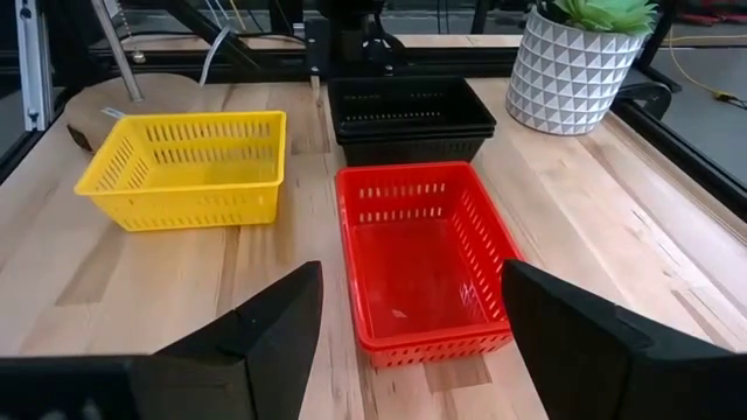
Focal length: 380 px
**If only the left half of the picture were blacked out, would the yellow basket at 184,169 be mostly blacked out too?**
yes

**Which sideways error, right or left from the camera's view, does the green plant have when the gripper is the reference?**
right

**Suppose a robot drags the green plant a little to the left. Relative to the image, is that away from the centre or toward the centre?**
toward the centre

